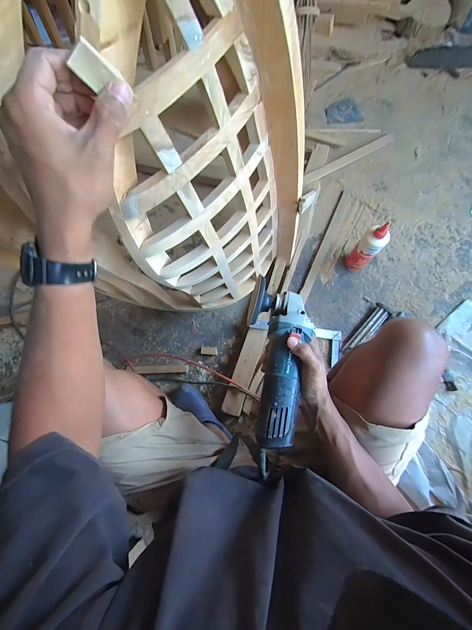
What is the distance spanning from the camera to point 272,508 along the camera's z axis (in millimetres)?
305

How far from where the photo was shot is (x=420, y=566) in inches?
8.05

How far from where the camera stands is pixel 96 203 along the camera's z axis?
22.5cm

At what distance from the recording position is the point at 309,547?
23.5 cm

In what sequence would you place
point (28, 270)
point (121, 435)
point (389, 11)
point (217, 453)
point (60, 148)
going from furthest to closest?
point (389, 11) → point (217, 453) → point (121, 435) → point (28, 270) → point (60, 148)

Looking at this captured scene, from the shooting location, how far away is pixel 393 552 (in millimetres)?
221

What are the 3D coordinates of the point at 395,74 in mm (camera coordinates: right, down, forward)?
(624, -942, 1011)

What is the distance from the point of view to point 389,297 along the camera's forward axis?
828 mm

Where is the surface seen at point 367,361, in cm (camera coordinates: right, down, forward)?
(21.0, 7.4, 41.0)

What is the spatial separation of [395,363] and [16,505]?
1.507ft

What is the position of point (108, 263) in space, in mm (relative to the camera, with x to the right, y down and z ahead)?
(-211, -86, 428)

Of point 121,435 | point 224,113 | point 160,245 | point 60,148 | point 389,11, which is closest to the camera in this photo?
point 60,148

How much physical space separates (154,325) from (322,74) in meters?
1.199

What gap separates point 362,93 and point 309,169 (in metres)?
0.416

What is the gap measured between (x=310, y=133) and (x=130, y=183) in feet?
3.212

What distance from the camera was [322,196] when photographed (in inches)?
36.83

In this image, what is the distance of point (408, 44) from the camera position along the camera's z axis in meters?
1.032

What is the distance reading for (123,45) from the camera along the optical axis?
257 mm

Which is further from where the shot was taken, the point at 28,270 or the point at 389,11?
the point at 389,11

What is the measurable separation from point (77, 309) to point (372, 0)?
1.500 metres

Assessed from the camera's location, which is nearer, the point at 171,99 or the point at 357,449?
the point at 171,99

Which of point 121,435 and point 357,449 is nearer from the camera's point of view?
point 357,449

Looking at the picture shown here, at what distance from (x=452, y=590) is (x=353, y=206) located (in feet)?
3.139
